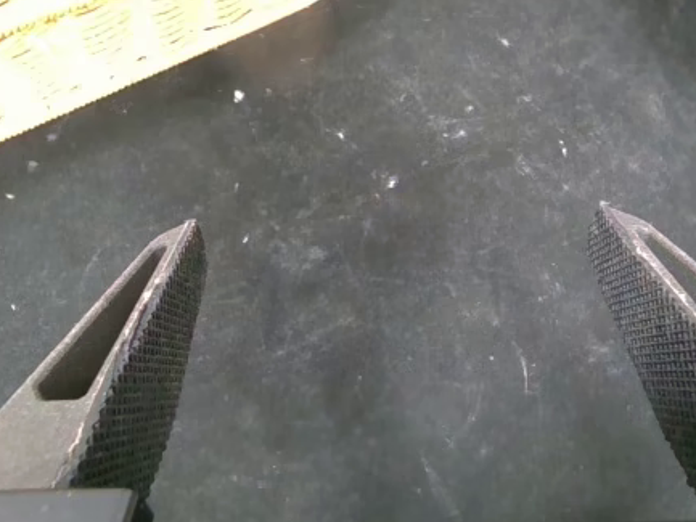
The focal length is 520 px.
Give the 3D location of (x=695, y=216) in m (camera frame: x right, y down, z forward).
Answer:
(0.199, -0.026, 0.292)

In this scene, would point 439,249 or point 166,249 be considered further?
point 439,249

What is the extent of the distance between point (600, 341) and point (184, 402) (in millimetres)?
205

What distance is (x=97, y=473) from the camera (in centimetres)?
7.0

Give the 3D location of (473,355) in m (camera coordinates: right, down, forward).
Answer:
(0.061, 0.046, 0.253)

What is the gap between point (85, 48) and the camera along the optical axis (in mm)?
224

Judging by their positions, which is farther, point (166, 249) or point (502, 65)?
point (502, 65)

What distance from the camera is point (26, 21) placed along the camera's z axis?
7.52 inches

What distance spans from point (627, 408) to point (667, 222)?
108 mm

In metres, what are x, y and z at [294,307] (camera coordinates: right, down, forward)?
(-0.025, 0.022, 0.245)

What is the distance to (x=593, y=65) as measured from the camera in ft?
1.01

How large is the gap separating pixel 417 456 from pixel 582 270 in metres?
0.13

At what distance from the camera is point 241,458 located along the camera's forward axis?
225 mm

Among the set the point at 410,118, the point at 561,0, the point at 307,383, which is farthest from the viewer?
the point at 561,0

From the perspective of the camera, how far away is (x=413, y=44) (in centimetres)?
29.2

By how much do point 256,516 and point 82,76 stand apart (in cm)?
21.0

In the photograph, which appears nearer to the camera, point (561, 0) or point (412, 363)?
point (412, 363)

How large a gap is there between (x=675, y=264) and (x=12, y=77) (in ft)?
0.81

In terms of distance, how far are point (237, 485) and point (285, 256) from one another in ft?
0.34

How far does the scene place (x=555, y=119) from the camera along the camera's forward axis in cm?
29.4

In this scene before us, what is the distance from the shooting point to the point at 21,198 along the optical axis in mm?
238

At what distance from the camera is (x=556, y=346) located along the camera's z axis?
26.0 cm

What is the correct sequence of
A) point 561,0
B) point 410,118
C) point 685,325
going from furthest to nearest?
point 561,0
point 410,118
point 685,325
